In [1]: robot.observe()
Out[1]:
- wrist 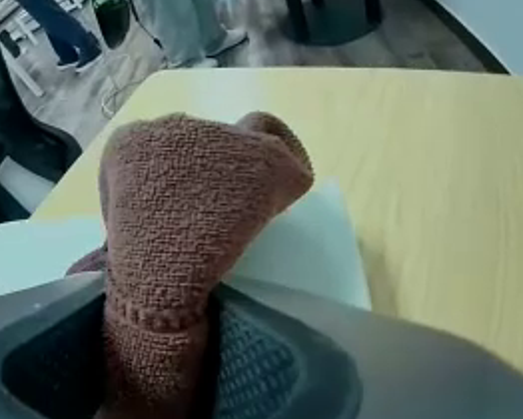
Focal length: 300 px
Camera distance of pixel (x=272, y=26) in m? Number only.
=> 1.600
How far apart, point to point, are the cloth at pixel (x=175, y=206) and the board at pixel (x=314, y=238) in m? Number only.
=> 0.071
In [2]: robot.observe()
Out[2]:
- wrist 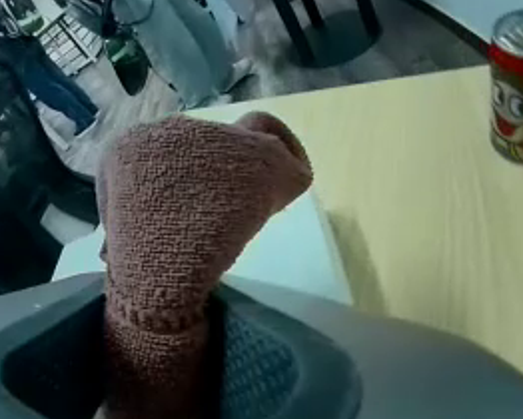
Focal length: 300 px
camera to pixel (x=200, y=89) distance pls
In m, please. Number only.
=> 1.554
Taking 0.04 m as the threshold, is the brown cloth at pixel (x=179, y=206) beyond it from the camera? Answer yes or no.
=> yes
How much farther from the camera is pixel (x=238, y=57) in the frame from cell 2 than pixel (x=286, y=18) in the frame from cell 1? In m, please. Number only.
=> 0.357
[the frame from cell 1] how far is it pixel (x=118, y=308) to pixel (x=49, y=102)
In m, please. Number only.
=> 2.574
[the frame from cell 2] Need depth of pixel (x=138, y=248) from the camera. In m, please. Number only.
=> 0.075
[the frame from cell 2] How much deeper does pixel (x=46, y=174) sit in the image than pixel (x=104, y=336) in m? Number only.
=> 0.584
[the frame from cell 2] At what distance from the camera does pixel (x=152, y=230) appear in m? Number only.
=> 0.075
